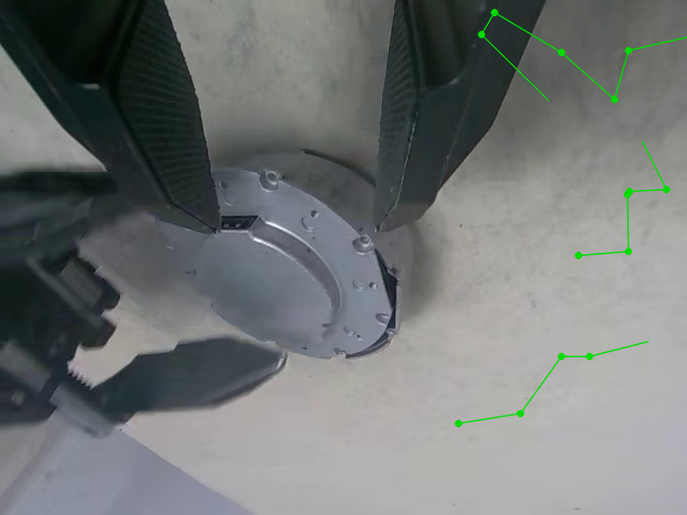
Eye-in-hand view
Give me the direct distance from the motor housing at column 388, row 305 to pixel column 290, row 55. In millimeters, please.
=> 87
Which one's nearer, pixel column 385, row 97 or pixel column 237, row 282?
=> pixel column 385, row 97
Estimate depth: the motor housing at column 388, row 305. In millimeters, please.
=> 147
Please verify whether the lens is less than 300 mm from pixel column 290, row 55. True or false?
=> True
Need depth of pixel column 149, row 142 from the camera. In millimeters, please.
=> 68
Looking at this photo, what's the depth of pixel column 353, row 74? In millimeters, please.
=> 126
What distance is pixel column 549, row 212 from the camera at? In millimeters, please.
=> 139
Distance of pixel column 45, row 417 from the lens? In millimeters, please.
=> 141
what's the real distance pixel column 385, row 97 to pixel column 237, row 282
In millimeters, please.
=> 96
